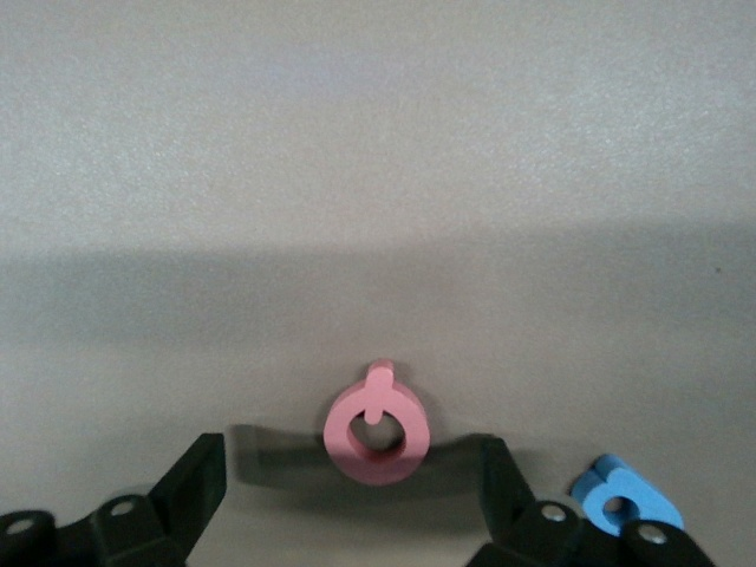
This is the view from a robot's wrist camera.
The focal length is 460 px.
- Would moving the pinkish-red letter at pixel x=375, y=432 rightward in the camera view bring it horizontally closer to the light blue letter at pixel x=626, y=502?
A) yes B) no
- A
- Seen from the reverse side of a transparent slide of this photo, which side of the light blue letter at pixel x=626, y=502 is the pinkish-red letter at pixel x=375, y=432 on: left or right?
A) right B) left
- A
